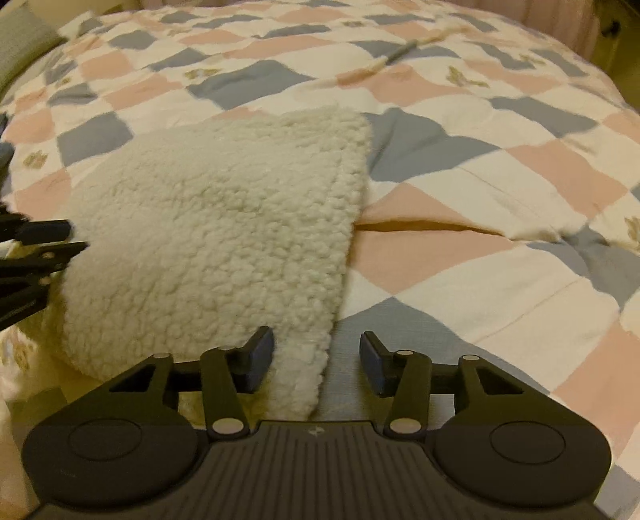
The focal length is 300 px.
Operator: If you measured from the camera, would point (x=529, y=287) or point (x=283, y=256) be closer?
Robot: I'd say point (x=283, y=256).
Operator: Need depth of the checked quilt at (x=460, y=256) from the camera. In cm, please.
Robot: It's 22cm away.
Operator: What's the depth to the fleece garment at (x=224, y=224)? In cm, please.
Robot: Roughly 17cm.
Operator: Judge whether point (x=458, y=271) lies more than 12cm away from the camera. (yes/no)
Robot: Yes.
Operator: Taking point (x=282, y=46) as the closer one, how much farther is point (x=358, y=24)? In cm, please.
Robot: Point (x=358, y=24) is 8cm farther back.
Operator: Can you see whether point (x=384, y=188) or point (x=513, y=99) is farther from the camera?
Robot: Point (x=513, y=99) is further.
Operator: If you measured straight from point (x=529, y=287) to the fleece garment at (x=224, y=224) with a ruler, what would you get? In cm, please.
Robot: Roughly 23cm in a straight line.
